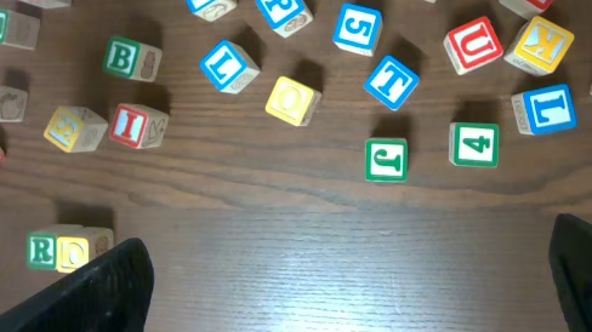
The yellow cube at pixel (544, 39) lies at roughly 27 centimeters from the camera.
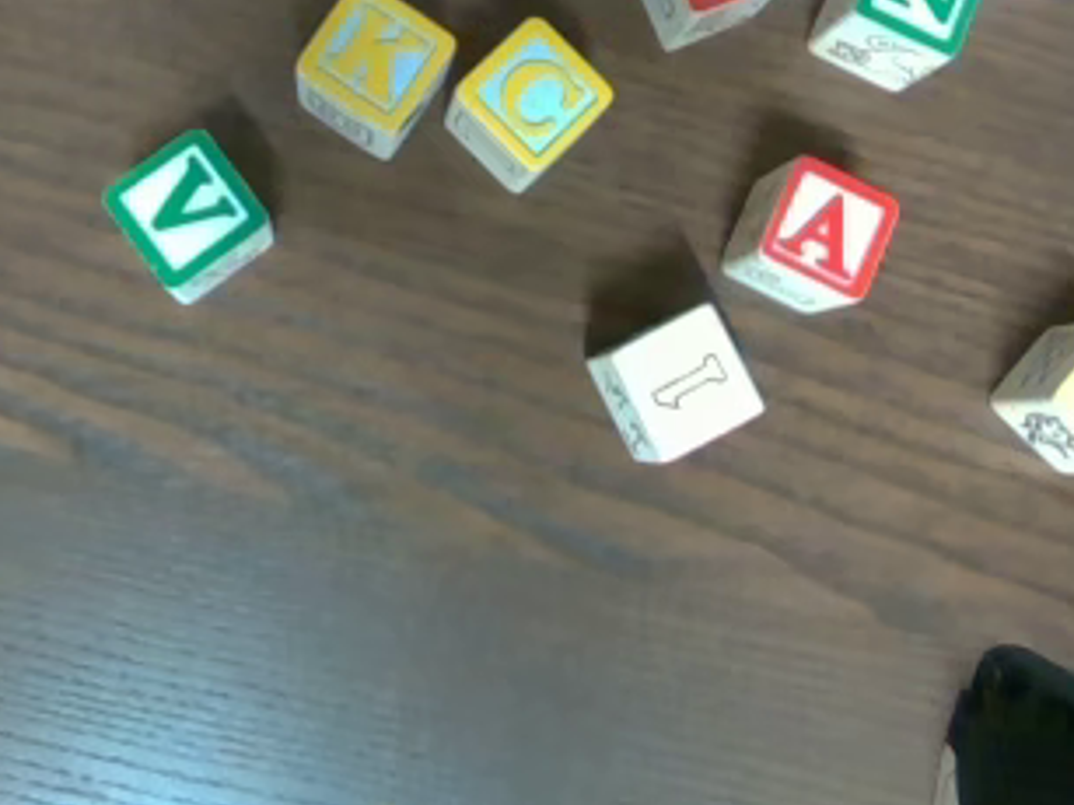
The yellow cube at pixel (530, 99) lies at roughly 28 centimeters from the camera.
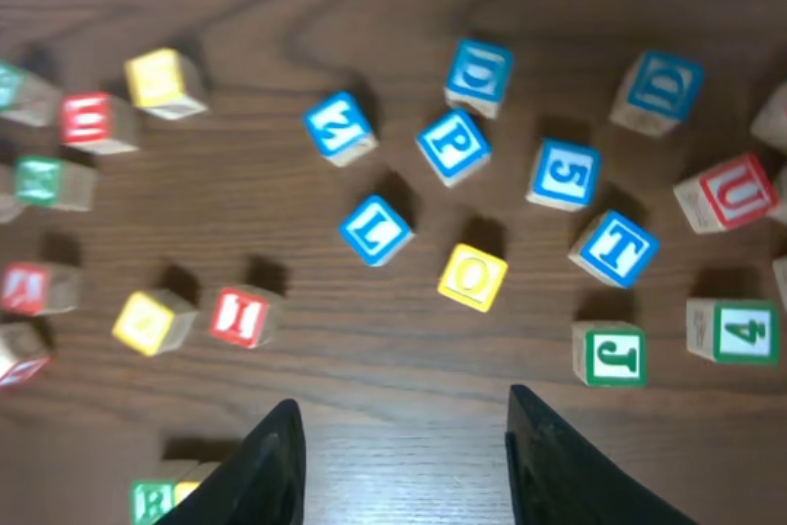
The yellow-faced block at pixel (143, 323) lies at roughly 29 centimeters from the camera.
